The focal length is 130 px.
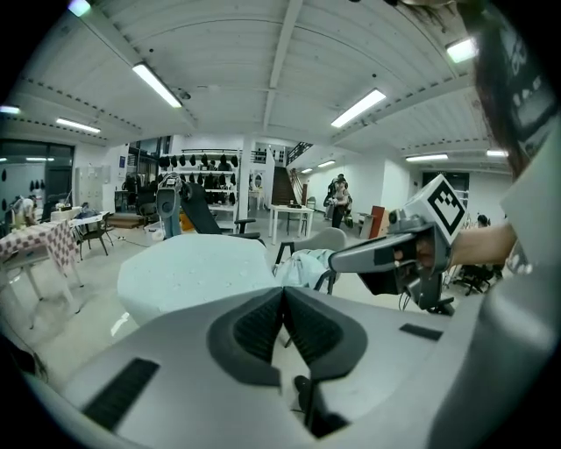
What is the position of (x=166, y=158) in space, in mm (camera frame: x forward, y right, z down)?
(2290, -2635, -1494)

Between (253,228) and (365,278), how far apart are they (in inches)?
138.20

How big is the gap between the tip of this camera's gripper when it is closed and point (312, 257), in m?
0.838

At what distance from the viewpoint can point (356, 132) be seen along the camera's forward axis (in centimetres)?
252.4

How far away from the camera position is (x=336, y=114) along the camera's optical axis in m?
2.220

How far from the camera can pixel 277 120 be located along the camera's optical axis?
9.222ft

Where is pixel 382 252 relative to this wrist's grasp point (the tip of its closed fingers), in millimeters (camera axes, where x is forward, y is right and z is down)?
(22, 112, -19)

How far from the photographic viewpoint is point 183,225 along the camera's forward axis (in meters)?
2.260

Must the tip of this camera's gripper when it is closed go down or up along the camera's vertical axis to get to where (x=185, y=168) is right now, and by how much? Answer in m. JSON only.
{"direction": "up", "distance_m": 1.306}

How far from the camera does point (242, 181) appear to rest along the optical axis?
330.7 cm

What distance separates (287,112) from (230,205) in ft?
8.182

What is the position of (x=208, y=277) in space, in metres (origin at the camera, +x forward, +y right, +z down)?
(0.396, -0.245, 0.184)

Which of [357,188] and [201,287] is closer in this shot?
[201,287]

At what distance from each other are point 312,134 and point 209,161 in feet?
9.364

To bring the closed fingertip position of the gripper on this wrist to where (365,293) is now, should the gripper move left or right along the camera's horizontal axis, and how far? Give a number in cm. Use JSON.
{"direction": "right", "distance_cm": 112.5}

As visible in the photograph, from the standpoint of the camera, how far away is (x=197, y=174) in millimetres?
2597

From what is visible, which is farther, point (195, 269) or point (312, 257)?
point (312, 257)

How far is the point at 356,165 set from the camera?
403.3 cm

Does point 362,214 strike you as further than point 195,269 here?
Yes

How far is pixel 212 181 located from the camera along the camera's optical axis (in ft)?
8.946

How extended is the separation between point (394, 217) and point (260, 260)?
0.500m

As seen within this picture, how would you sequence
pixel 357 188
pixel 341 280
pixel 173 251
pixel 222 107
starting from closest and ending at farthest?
1. pixel 173 251
2. pixel 341 280
3. pixel 222 107
4. pixel 357 188

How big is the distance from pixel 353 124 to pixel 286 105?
165.4cm

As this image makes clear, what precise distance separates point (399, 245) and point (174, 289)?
519 millimetres

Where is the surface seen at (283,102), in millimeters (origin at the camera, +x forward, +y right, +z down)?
(2057, 54, -2377)

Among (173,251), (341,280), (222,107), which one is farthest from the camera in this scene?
(222,107)

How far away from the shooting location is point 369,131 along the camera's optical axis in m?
2.498
